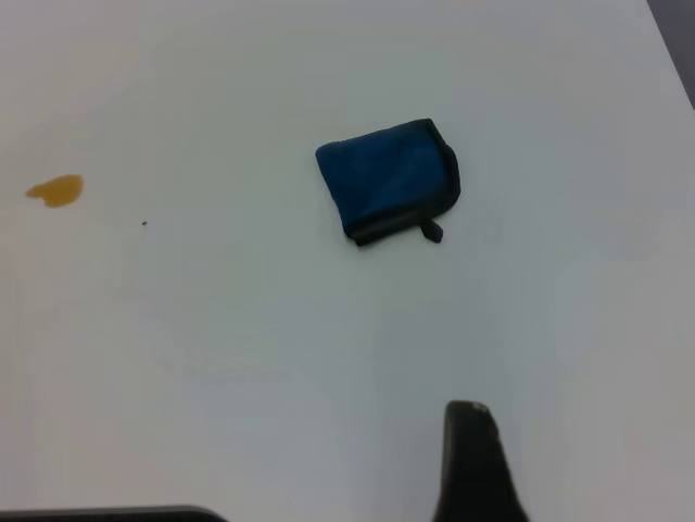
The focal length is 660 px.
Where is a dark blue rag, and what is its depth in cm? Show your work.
Position in the image: (392, 178)
Edges: (337, 205), (458, 173)
Size in the image = √((458 − 337)² + (205 − 173)²) = 125 px
Actual size ≈ 11.2 cm
Distance = focal length × actual size / size in the image = 660 × 11.2 / 125 = 59.1 cm
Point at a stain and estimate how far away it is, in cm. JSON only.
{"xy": [61, 190], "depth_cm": 60.5}
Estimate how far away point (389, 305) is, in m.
0.53
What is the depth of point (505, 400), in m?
0.48
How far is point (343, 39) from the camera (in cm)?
69.5
